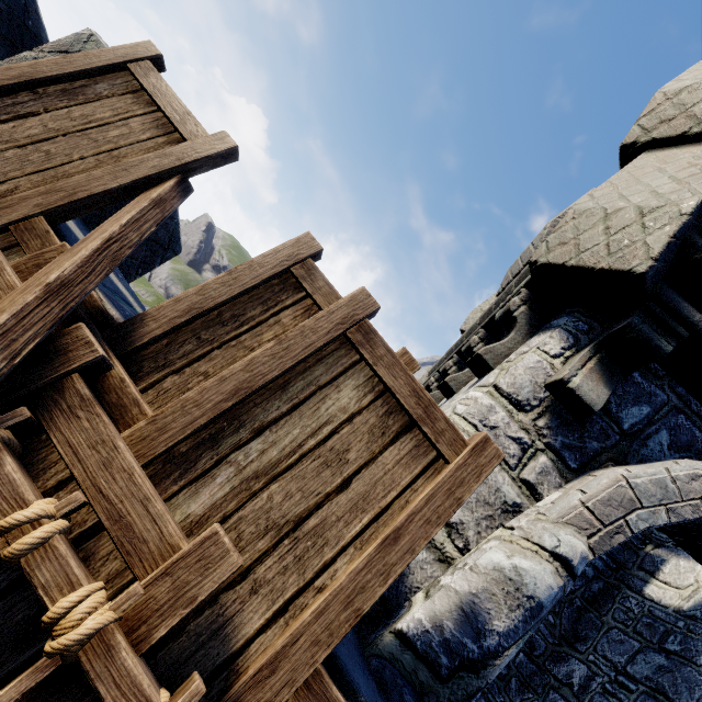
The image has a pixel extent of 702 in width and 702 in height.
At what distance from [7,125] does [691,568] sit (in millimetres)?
8636

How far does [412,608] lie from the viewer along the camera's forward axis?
2.01 meters

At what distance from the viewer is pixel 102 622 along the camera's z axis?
0.96m

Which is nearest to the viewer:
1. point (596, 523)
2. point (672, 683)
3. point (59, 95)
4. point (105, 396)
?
point (105, 396)

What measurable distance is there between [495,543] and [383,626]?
0.81 m

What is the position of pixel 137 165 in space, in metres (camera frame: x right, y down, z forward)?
(-1.28, -1.12, 2.11)

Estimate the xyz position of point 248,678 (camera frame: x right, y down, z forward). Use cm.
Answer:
(-37, 117, 125)

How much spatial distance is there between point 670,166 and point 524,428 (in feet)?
8.44

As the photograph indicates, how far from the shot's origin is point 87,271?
144 centimetres

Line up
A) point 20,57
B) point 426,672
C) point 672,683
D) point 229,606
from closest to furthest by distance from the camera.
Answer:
point 229,606, point 426,672, point 20,57, point 672,683

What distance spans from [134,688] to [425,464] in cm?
129

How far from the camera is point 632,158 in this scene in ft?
11.5

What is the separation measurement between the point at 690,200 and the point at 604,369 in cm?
130

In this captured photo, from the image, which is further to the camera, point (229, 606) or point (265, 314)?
point (265, 314)

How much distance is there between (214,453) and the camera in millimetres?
1538

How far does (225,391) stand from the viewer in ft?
5.21

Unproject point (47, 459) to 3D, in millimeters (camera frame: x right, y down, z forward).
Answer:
(-1049, 374, 1214)

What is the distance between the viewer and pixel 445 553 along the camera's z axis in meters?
2.22

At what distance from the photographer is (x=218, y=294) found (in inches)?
76.4

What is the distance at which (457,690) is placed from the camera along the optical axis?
1758 mm

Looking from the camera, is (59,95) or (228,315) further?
(59,95)

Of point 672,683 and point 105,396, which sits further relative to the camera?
point 672,683

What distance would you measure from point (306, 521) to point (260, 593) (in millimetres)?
309
